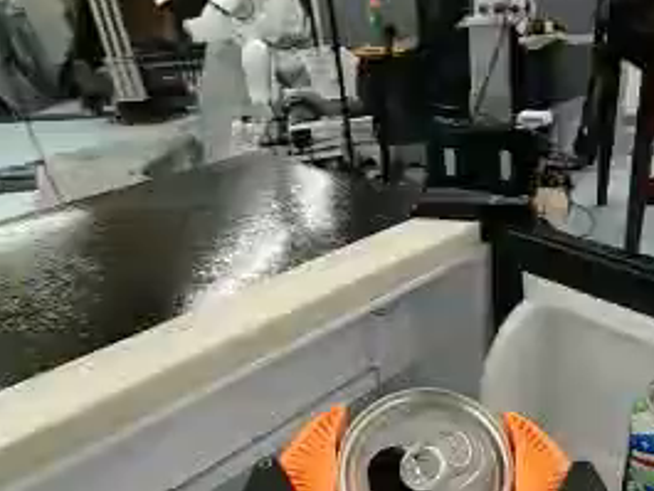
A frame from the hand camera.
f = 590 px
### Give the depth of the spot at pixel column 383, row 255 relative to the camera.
Somewhere near 41.2 centimeters.

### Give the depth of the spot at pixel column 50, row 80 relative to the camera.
Somewhere near 766.5 centimeters.

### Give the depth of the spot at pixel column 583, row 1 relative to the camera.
Somewhere near 316.0 centimeters.

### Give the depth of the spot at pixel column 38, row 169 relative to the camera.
Somewhere near 467.2 centimeters.

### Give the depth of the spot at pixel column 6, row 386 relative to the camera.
Somewhere near 33.9 centimeters.

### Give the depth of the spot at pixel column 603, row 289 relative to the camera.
Somewhere near 37.0 centimeters.

